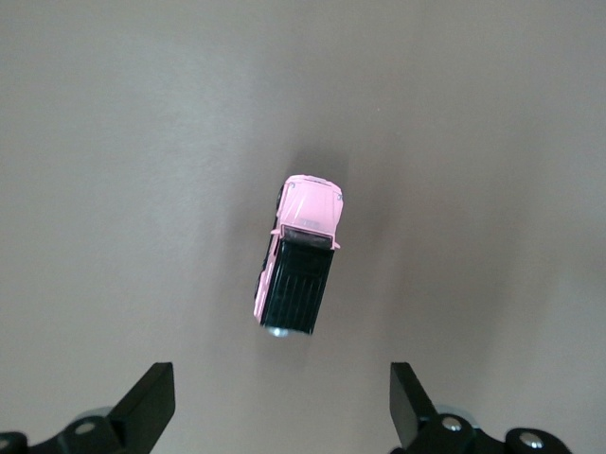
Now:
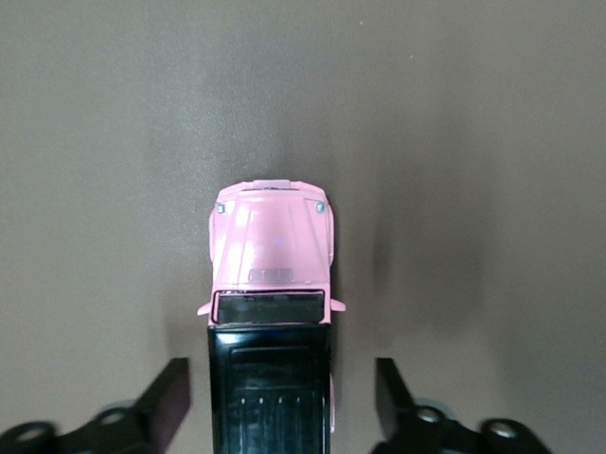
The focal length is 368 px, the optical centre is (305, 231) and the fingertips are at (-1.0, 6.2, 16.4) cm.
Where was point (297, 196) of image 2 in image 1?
[330, 189]
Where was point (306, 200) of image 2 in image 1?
[333, 192]
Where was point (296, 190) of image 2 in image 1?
[329, 186]
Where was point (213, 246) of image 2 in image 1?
[283, 202]
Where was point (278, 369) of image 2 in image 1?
[308, 265]
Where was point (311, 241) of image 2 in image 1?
[331, 212]
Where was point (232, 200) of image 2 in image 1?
[298, 182]
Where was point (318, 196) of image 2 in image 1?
[338, 191]
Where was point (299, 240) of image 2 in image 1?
[326, 210]
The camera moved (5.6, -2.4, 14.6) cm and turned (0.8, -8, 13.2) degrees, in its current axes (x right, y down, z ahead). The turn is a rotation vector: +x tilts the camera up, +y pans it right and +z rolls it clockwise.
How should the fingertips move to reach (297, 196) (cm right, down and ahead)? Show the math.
Same point in image 1: (330, 189)
Lens distortion: small
Corrected for the turn = (330, 189) rotated by (-0.8, 8, -13.2) degrees = (372, 183)
Shift in x = 372 - 297 = 75 px
Pixels from centre = 372 - 305 = 67 px
Depth = (focal length * move right - pixels from centre * move ahead) / shift = (368 * 5.6 - 67 * 14.6) / 75 = (2060.8 - 978.2) / 75 = 1082.6 / 75 = 14.4 cm
Right of the camera = (x - centre x) * depth / focal length = (297 - 305) * 14.4 / 368 = -0.3 cm
Down from the camera = (y - centre y) * depth / focal length = (196 - 231) * 14.4 / 368 = -1.4 cm
Offset = (right, down, depth) - fingertips = (-0.3, -1.4, 14.4) - (-1.0, 6.2, 16.4) = (0.7, -7.6, -2.0) cm
Would the fingertips close on that exact spot? no
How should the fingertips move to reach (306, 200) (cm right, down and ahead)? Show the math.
Same point in image 1: (333, 192)
Lens distortion: small
Corrected for the turn = (333, 192) rotated by (-0.8, 8, -13.2) degrees = (376, 185)
Shift in x = 376 - 306 = 70 px
Pixels from centre = 376 - 305 = 71 px
Depth = (focal length * move right - pixels from centre * move ahead) / shift = (368 * 5.6 - 71 * 14.6) / 70 = (2060.8 - 1036.6) / 70 = 1024.2 / 70 = 14.6 cm
Right of the camera = (x - centre x) * depth / focal length = (306 - 305) * 14.6 / 368 = 0.0 cm
Down from the camera = (y - centre y) * depth / focal length = (200 - 231) * 14.6 / 368 = -1.2 cm
Offset = (right, down, depth) - fingertips = (0.0, -1.2, 14.6) - (-1.0, 6.2, 16.4) = (1.0, -7.4, -1.8) cm
Would the fingertips close on that exact spot? no
